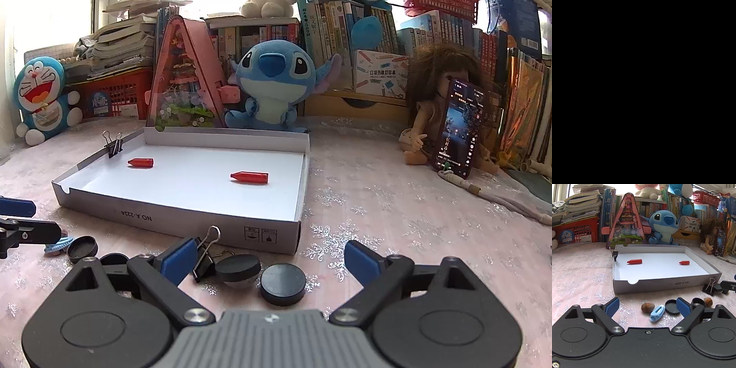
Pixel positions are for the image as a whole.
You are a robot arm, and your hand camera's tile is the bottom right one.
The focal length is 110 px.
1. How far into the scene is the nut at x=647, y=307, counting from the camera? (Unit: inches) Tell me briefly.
The nut at x=647, y=307 lies at roughly 6.7 inches from the camera.
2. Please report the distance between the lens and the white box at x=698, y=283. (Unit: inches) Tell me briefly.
From the lens, the white box at x=698, y=283 is about 9.6 inches away.
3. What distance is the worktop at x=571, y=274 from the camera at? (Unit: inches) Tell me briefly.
The estimated depth of the worktop at x=571, y=274 from the camera is 9.5 inches.
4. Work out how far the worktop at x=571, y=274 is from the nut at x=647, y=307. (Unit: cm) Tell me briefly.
Going straight from the worktop at x=571, y=274 to the nut at x=647, y=307 covers 22.5 centimeters.
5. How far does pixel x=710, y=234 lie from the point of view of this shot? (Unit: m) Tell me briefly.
Pixel x=710, y=234 appears at a camera distance of 0.506 meters.
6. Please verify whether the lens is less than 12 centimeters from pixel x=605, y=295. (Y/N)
N
